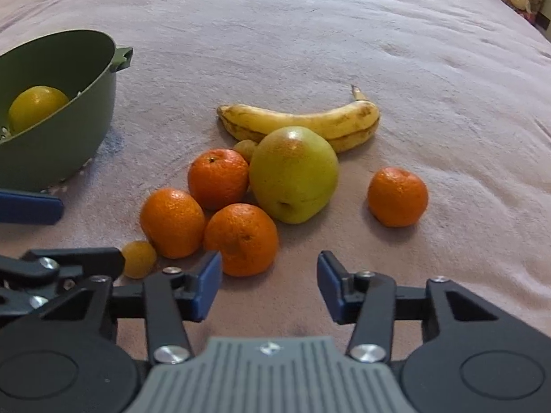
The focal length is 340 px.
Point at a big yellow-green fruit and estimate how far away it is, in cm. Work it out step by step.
Pixel: (294, 162)
Edge pixels: (253, 153), (331, 195)
Apparent size = sqrt((331 - 253)^2 + (195 - 153)^2) = 89 px
Actual size: about 6.2 cm
Distance from the camera = focal length * actual size / apparent size = 340 * 6.2 / 89 = 23.7 cm
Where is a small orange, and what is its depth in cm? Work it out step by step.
Pixel: (242, 231)
Edge pixels: (220, 210), (266, 269)
Apparent size = sqrt((266 - 220)^2 + (269 - 210)^2) = 75 px
Actual size: about 4.7 cm
Distance from the camera = focal length * actual size / apparent size = 340 * 4.7 / 75 = 21.3 cm
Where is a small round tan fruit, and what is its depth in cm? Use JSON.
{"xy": [140, 255], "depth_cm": 20.0}
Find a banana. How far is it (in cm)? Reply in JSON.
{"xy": [348, 126], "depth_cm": 28.1}
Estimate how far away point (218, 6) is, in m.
0.548
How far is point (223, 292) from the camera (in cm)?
20.7
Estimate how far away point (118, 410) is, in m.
0.039
